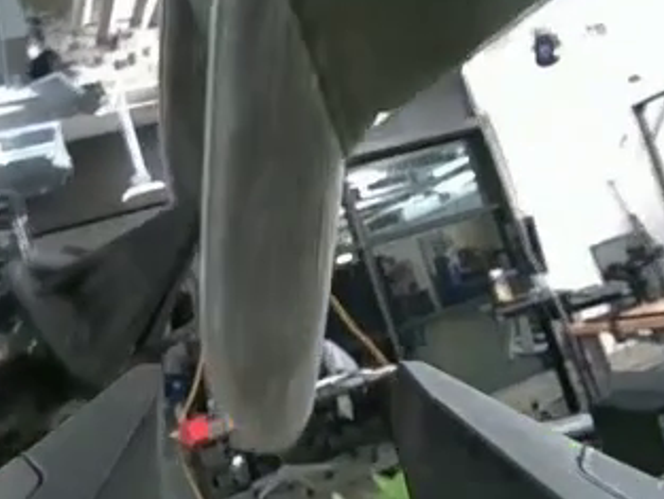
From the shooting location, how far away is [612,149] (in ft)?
13.345

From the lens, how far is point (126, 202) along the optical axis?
4.083m

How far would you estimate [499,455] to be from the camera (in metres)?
0.077

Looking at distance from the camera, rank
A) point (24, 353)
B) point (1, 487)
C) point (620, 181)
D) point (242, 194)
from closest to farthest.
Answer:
point (1, 487) < point (242, 194) < point (24, 353) < point (620, 181)

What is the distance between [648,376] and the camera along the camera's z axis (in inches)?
139.35

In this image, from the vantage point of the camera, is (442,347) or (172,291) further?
(442,347)

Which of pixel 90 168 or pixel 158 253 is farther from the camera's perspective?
pixel 90 168

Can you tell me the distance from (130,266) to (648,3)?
170.33 inches

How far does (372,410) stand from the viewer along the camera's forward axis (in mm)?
4907

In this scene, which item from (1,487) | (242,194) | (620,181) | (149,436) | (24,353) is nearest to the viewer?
(1,487)

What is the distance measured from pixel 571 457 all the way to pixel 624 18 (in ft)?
14.602

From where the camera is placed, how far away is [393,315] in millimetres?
4525

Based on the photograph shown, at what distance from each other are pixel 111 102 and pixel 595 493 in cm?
372.7

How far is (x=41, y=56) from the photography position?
3.057 metres

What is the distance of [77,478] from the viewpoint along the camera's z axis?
66 mm

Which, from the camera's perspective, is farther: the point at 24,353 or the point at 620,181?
the point at 620,181

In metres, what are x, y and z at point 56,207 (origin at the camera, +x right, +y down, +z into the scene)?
(-1.690, -0.265, 4.065)

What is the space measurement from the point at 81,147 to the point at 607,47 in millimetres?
3047

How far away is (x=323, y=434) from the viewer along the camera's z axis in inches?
192.06

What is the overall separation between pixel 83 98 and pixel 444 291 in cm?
248.9

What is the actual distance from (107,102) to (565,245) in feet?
8.690

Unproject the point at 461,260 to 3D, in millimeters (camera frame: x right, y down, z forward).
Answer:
(793, 71, 4559)

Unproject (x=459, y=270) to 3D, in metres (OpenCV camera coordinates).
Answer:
(0.780, 0.138, 4.555)
